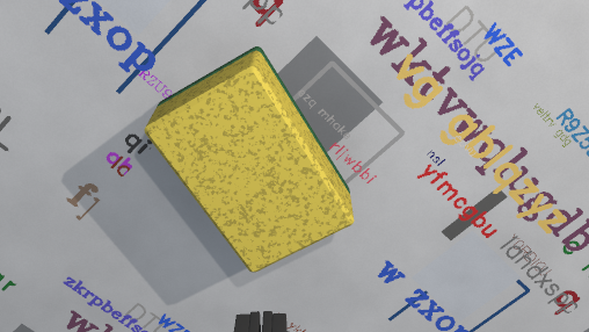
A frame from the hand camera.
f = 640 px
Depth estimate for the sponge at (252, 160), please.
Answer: 0.278 m
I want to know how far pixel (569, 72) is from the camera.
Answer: 0.293 m
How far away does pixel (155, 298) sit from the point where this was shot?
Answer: 0.352 m
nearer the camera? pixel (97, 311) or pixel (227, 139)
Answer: Pixel (227, 139)
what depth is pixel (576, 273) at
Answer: 0.343 m
